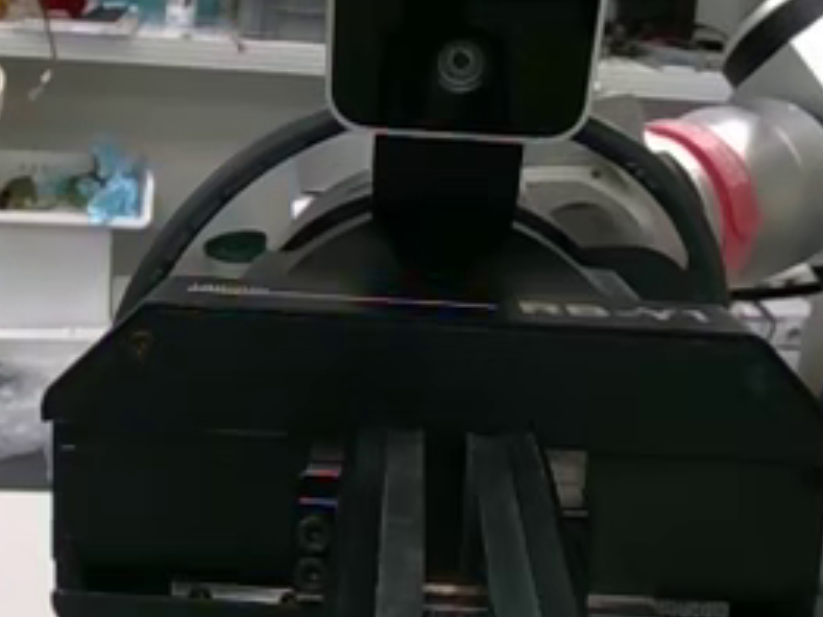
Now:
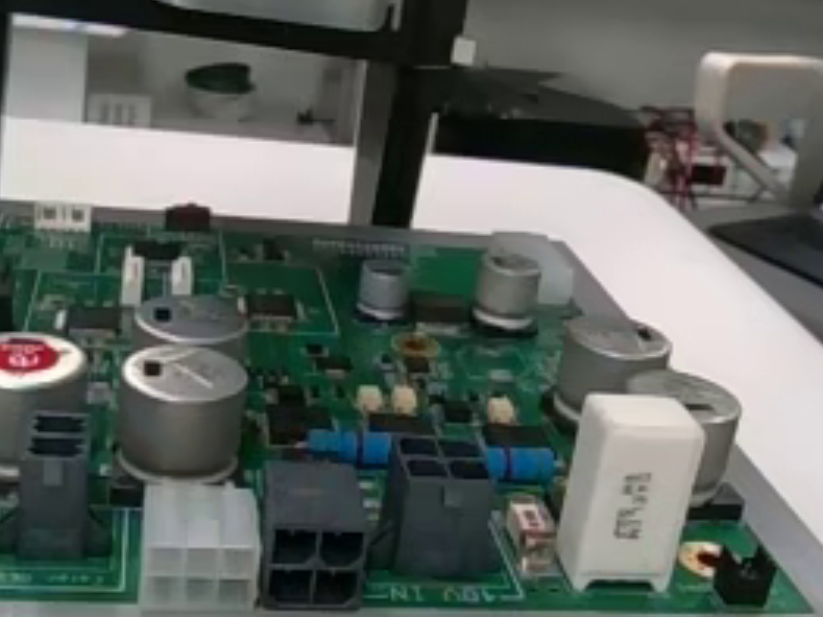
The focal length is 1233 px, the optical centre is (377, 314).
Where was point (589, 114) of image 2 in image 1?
hidden
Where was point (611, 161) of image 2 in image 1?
hidden
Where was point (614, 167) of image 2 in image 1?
hidden
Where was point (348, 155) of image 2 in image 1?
hidden
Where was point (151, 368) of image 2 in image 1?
out of view
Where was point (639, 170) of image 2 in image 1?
hidden
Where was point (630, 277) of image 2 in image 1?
out of view
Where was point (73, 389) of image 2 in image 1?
out of view
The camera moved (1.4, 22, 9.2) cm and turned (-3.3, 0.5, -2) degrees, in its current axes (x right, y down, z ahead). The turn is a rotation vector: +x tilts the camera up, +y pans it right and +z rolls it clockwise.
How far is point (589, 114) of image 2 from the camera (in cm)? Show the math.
Match in image 1: hidden, so can't triangulate
Estimated depth ≈ 282.0 cm
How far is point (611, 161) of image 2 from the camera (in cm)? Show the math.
Match in image 1: hidden, so can't triangulate
Estimated depth ≈ 280.1 cm
